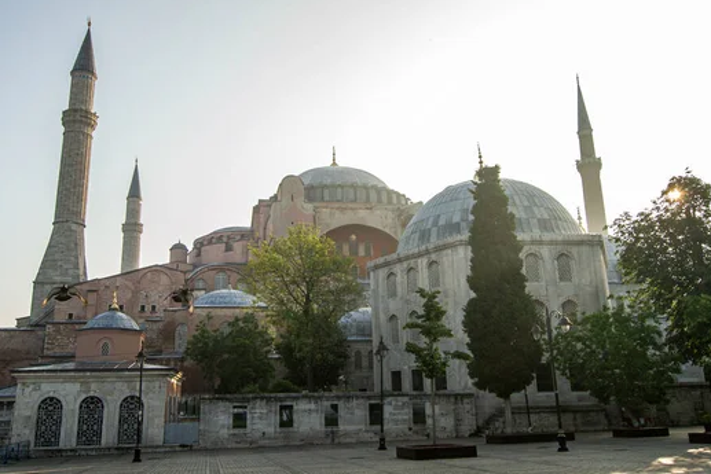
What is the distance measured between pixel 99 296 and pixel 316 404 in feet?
90.5

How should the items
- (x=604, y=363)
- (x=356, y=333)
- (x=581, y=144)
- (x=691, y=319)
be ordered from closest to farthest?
1. (x=691, y=319)
2. (x=604, y=363)
3. (x=356, y=333)
4. (x=581, y=144)

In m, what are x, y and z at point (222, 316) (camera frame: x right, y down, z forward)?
(-8.45, 5.05, 40.68)

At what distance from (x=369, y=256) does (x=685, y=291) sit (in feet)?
101

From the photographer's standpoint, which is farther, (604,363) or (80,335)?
(80,335)

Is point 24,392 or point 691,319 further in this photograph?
point 24,392

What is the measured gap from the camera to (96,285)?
47.7m

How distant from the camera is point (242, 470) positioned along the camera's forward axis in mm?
15811

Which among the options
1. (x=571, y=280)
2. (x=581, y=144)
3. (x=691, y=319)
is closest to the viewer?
(x=691, y=319)

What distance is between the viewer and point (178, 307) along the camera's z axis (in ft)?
146

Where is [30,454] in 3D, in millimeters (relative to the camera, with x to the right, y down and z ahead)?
(-12188, 8158, 24304)

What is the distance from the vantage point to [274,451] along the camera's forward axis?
22.6 meters

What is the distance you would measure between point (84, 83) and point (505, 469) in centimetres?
4930

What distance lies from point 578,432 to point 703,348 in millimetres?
9500

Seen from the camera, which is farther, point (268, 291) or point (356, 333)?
point (356, 333)

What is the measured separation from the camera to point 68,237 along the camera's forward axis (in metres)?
49.4

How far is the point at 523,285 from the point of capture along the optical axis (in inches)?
988

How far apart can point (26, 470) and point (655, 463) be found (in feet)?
54.8

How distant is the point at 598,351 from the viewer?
24204 mm

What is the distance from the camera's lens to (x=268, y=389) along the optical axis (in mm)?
31462

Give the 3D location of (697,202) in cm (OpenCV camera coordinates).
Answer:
(1231, -124, 2279)

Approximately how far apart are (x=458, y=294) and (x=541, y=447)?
34.4ft

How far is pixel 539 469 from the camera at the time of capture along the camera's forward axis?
13354 mm
